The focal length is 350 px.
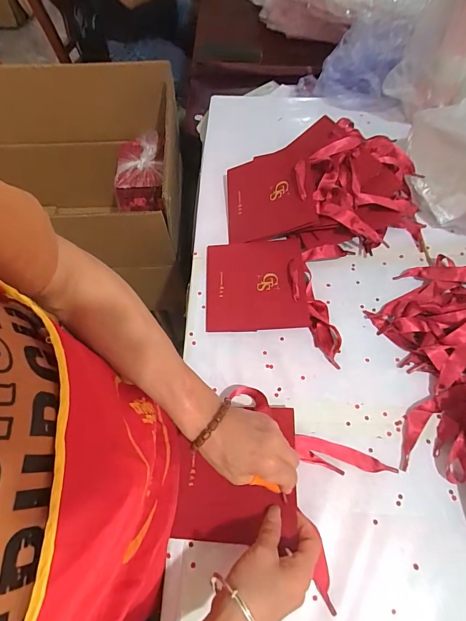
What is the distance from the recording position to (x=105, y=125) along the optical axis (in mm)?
862

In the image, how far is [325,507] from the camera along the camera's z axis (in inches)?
15.25

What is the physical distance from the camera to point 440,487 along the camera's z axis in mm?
395

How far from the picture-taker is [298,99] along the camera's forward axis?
71.5 cm

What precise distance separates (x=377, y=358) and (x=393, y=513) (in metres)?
0.180

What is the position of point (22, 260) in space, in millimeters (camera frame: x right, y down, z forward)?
(-147, -35, 241)

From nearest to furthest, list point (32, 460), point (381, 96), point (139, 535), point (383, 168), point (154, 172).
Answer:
point (32, 460), point (139, 535), point (383, 168), point (381, 96), point (154, 172)

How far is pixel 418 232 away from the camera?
0.539 m

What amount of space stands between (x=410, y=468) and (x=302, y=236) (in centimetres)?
33.4

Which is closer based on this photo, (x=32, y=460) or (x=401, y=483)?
(x=32, y=460)

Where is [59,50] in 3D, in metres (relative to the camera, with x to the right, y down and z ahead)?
(-0.744, -1.111, 1.477)

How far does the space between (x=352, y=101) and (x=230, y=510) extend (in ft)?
2.437

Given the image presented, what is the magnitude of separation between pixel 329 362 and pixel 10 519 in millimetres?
385

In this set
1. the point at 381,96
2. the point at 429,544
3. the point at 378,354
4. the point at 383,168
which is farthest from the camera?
the point at 381,96

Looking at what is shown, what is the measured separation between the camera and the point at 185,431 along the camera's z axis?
33.2cm

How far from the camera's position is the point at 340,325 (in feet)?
1.571

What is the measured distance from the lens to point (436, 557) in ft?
1.207

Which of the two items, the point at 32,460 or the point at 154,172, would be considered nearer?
the point at 32,460

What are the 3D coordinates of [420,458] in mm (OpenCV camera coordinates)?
(220, 173, 406)

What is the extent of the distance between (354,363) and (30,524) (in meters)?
0.399

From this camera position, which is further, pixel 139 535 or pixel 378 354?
pixel 378 354

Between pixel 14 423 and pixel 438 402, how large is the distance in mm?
451

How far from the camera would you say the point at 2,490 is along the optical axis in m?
0.137
